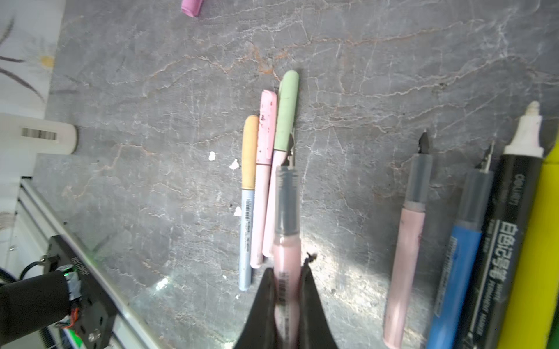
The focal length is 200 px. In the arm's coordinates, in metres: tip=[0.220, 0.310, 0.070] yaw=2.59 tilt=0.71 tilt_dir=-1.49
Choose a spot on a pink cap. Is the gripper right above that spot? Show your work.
Pink cap: pixel (268, 99)
Spot straight below the gripper: (320, 246)
Offset right in the picture: about -0.034 m
Offset up in the picture: about 0.106 m
Picture right, in the arm's axes = (cos(yaw), sin(yaw)) = (cos(2.59), sin(2.59)) = (-0.852, 0.524)
Picture up, in the arm's axes = (-sin(yaw), cos(yaw)) = (-0.524, -0.852)
Move = offset right * picture right + offset up * picture up = -0.034 * (-0.852, 0.524) + 0.106 * (-0.524, -0.852) = (-0.027, -0.108) m
New position = tip + move = (0.220, 0.310) + (-0.027, -0.108) = (0.193, 0.202) m
Length of the move = sqrt((-0.027)^2 + (-0.108)^2) = 0.111 m
Lined up (within 0.02 m)? 0.111 >= 0.02, so no
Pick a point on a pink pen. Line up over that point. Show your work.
Pink pen: pixel (412, 217)
Spot straight below the gripper: (320, 246)
Offset right in the picture: about 0.058 m
Offset up in the picture: about 0.025 m
Picture right, in the arm's axes = (cos(yaw), sin(yaw)) = (cos(2.59), sin(2.59)) = (-0.852, 0.524)
Picture up, in the arm's axes = (-sin(yaw), cos(yaw)) = (-0.524, -0.852)
Move = offset right * picture right + offset up * picture up = 0.058 * (-0.852, 0.524) + 0.025 * (-0.524, -0.852) = (-0.063, 0.009) m
New position = tip + move = (0.220, 0.310) + (-0.063, 0.009) = (0.157, 0.319) m
Length of the move = sqrt((-0.063)^2 + 0.009^2) = 0.064 m
Lined up to begin with (within 0.02 m)? 0.064 >= 0.02, so no
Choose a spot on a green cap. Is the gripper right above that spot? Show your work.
Green cap: pixel (290, 81)
Spot straight below the gripper: (320, 246)
Offset right in the picture: about -0.017 m
Offset up in the picture: about 0.116 m
Picture right, in the arm's axes = (cos(yaw), sin(yaw)) = (cos(2.59), sin(2.59)) = (-0.852, 0.524)
Picture up, in the arm's axes = (-sin(yaw), cos(yaw)) = (-0.524, -0.852)
Move = offset right * picture right + offset up * picture up = -0.017 * (-0.852, 0.524) + 0.116 * (-0.524, -0.852) = (-0.046, -0.108) m
New position = tip + move = (0.220, 0.310) + (-0.046, -0.108) = (0.174, 0.202) m
Length of the move = sqrt((-0.046)^2 + (-0.108)^2) = 0.117 m
Lined up (within 0.02 m)? 0.117 >= 0.02, so no
